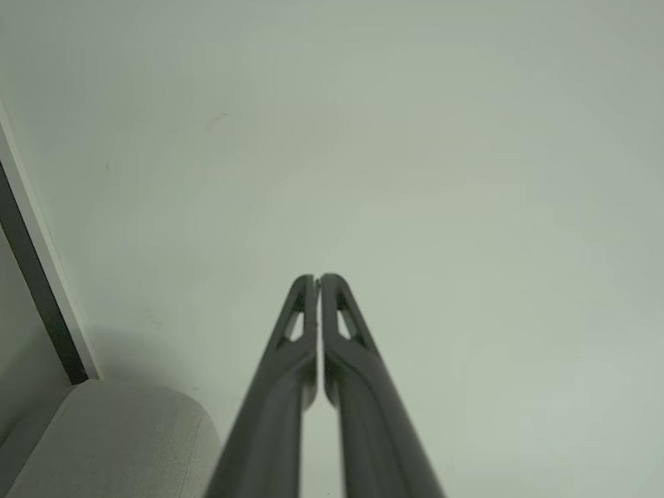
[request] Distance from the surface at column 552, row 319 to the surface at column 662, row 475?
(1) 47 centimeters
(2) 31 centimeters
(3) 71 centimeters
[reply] (3) 71 centimeters
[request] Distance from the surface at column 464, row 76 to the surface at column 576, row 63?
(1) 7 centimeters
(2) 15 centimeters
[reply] (2) 15 centimeters
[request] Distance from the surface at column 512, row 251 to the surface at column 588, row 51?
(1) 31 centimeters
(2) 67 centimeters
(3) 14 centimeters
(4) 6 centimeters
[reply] (1) 31 centimeters
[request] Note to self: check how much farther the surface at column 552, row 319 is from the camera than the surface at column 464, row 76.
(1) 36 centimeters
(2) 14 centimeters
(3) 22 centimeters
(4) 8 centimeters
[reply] (3) 22 centimeters
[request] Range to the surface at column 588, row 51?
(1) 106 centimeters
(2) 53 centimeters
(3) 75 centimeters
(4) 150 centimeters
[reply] (2) 53 centimeters
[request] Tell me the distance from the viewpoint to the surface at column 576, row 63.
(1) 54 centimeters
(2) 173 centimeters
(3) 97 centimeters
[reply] (1) 54 centimeters
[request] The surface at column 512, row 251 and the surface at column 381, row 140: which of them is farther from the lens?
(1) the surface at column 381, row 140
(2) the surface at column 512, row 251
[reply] (2) the surface at column 512, row 251
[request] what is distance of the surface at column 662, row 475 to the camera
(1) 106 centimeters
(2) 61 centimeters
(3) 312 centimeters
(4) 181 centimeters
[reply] (1) 106 centimeters
